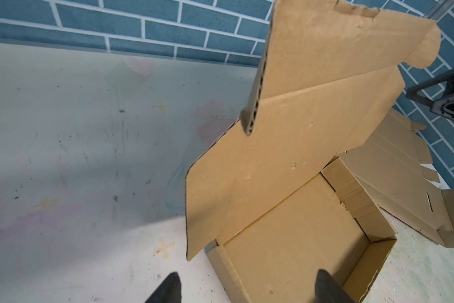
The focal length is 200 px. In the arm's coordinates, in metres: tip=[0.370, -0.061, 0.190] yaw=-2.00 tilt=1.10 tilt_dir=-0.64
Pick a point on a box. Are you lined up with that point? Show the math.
Box: at (245, 177)
Going straight down, the gripper lands at: (184, 297)
Error right in the image ≈ 0.018 m
Error up in the image ≈ 0.076 m
Image right, in the arm's axes = (cos(yaw), sin(yaw)) = (cos(-2.00), sin(-2.00)) = (-0.416, -0.909)
Image up, in the arm's axes = (-sin(yaw), cos(yaw)) = (0.909, -0.416)
Move = error right × image right + error up × image up = 0.018 × (-0.416, -0.909) + 0.076 × (0.909, -0.416) = (0.062, -0.048) m
Goal = tip + move = (0.370, -0.061) + (0.062, -0.048) = (0.432, -0.109) m
Length of the move = √(0.062² + (-0.048)²) = 0.078 m
Lined up (within 0.02 m)? 0.078 ≥ 0.02, so no
